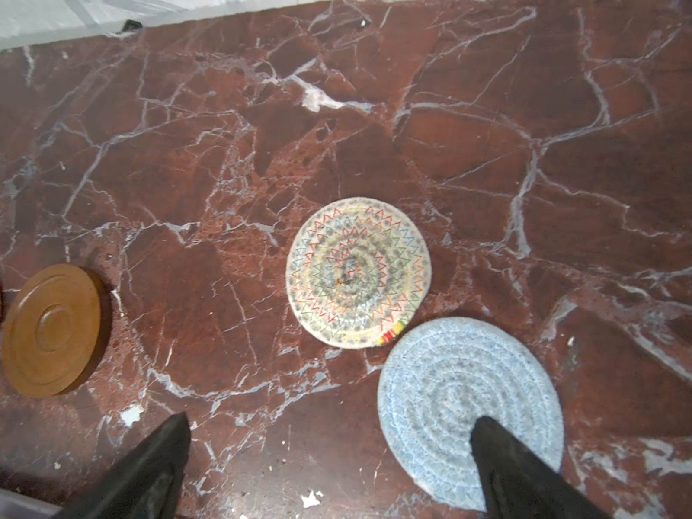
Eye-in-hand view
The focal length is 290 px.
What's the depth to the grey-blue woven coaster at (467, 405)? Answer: From the lens, the grey-blue woven coaster at (467, 405) is about 18.4 centimeters away.
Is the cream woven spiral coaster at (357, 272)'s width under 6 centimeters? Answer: No.
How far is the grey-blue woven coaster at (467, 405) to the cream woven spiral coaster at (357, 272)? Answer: The actual distance between the grey-blue woven coaster at (467, 405) and the cream woven spiral coaster at (357, 272) is close to 10.7 centimeters.
